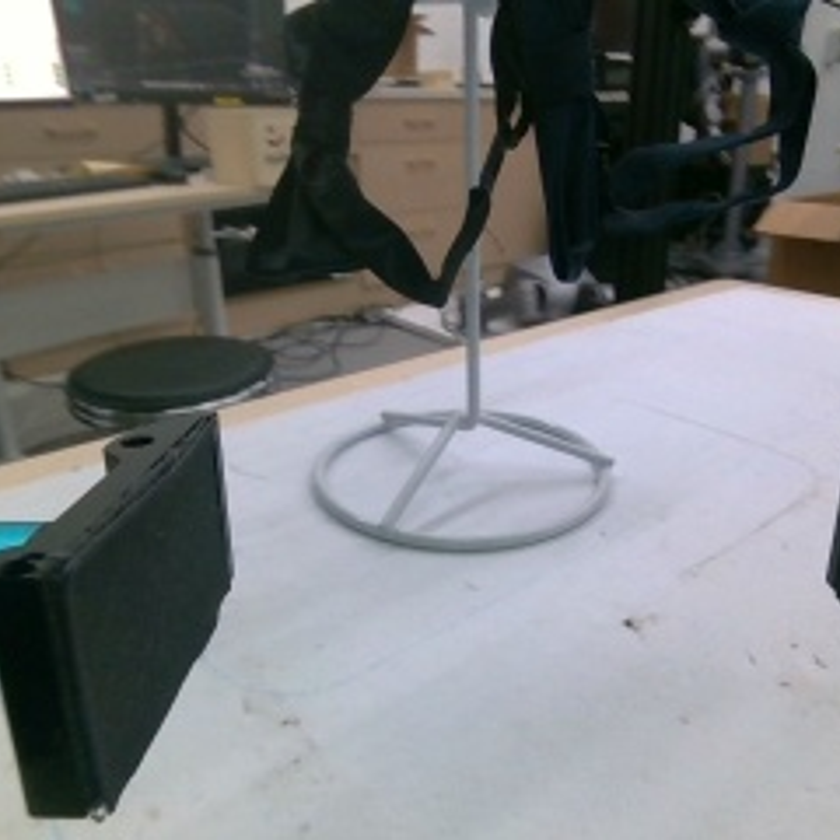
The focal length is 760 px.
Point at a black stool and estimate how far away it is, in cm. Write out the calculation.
Position in the image: (173, 376)
Edges: (68, 398), (270, 355)
Apparent span = sqrt((270 - 68)**2 + (398 - 355)**2) = 207 px
True span ~ 30.0 cm
Distance from the camera = focal length * true span / apparent span = 760 * 30.0 / 207 = 110.1 cm
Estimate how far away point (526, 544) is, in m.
0.30
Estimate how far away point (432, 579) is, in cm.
28.0
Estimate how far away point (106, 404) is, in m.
1.08
